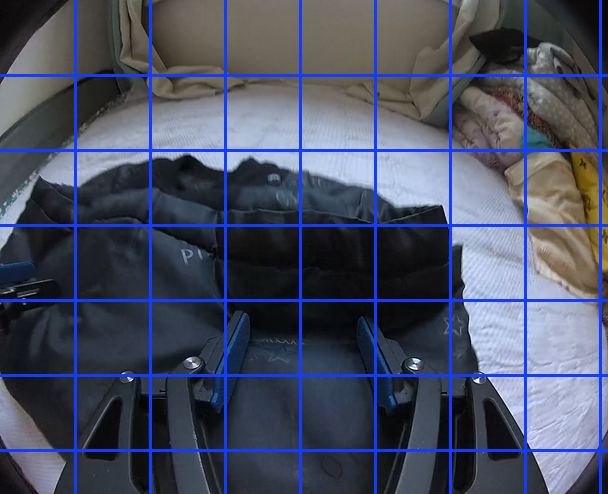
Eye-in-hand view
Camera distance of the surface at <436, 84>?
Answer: roughly 46.4 cm
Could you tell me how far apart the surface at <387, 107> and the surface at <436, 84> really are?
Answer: roughly 18.7 cm
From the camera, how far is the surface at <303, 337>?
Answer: roughly 12.5 cm
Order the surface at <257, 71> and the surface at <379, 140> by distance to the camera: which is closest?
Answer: the surface at <379, 140>
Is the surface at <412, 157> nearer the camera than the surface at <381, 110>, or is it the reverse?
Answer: the surface at <412, 157>
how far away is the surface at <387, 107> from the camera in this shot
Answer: roughly 56.2 cm
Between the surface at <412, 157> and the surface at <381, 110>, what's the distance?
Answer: roughly 30.8 cm
